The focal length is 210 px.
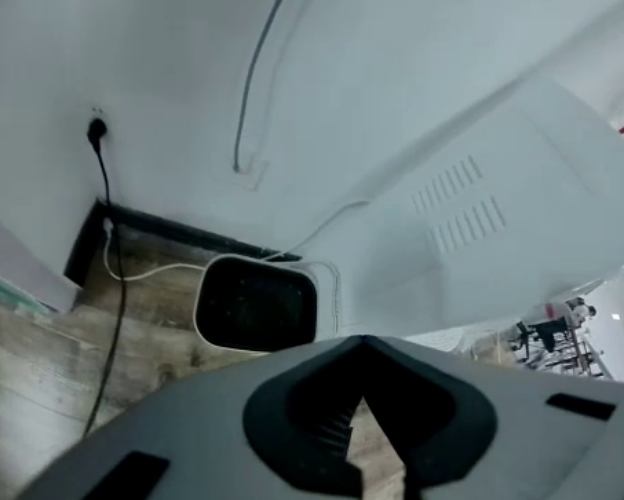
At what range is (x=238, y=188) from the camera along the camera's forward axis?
0.390 meters

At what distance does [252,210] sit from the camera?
1.467 ft

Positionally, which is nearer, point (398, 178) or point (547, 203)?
point (547, 203)

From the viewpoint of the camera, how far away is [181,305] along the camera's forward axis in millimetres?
526

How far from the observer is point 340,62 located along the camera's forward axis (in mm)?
196

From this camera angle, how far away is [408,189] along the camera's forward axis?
12.76 inches

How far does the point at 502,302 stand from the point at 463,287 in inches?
2.03

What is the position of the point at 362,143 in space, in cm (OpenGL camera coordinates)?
(7.6, 17.0, -30.0)

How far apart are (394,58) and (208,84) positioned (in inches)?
9.29

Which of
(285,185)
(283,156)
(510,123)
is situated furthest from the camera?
(285,185)

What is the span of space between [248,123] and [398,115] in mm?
219

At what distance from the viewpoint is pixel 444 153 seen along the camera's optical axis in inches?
10.42

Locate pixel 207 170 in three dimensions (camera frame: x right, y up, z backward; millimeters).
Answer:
(-187, 135, -346)

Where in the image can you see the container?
(325, 299)

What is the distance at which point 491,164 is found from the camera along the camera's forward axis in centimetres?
19.3

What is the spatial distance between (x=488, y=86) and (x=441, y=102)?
0.255ft

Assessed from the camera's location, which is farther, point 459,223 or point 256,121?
point 256,121

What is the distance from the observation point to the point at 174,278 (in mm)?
539
